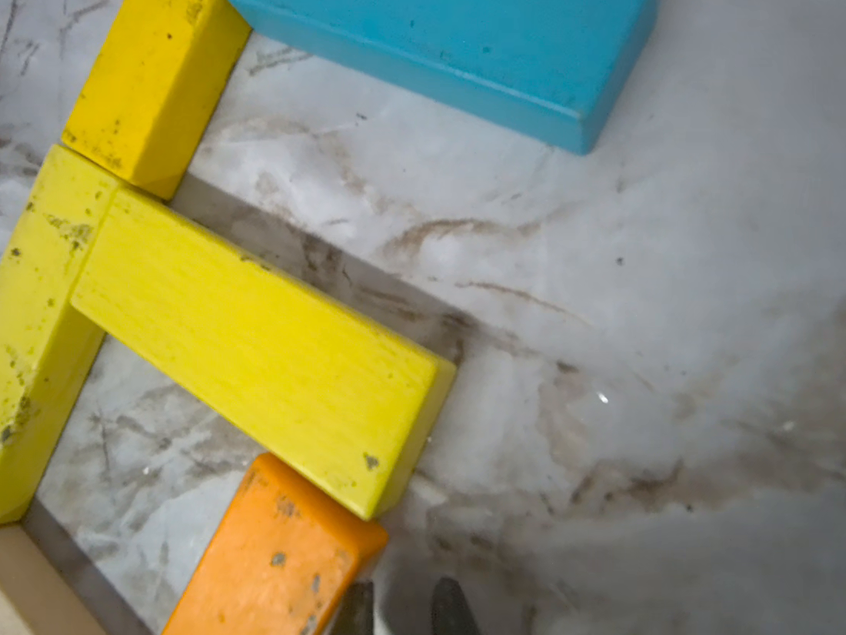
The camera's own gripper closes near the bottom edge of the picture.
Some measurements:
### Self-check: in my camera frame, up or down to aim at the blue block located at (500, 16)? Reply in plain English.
Up, toward the blue block located at (500, 16).

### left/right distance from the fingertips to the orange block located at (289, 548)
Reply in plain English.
Best guess: 2.2 centimeters to the left.

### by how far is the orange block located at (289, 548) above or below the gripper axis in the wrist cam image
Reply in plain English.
0.9 centimeters up in the wrist view.

